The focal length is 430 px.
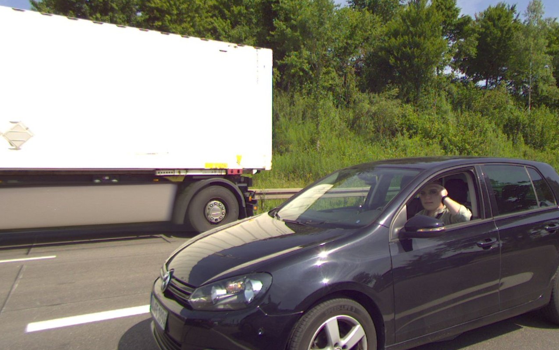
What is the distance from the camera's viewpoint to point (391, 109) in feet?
82.3

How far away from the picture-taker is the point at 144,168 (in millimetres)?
9340

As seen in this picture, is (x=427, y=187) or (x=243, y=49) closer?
(x=427, y=187)

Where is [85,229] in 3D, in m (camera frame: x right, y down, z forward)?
(-4.32, 1.16, 10.11)

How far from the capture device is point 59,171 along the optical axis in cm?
864

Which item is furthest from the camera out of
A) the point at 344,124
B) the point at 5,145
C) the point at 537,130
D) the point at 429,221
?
the point at 537,130

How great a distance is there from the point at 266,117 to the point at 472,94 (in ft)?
101

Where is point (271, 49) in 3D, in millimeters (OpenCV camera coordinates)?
(-156, -2733, 9695)

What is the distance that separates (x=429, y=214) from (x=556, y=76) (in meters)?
48.5

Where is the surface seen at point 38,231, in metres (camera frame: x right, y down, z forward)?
(-5.18, 1.16, 9.84)

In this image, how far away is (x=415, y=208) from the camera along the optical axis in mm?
4029

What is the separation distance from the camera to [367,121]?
27.6m

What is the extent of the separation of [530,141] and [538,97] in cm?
1144

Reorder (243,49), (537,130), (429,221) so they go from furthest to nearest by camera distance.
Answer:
1. (537,130)
2. (243,49)
3. (429,221)

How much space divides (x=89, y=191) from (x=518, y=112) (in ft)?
127

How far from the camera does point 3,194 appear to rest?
27.2 ft

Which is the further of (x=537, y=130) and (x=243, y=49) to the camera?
(x=537, y=130)

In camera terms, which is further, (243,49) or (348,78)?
(348,78)

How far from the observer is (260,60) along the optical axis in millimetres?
9551

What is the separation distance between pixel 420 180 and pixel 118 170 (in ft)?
24.4

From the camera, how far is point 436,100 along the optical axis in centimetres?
3477

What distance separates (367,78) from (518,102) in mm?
18984

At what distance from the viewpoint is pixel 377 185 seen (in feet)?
14.5
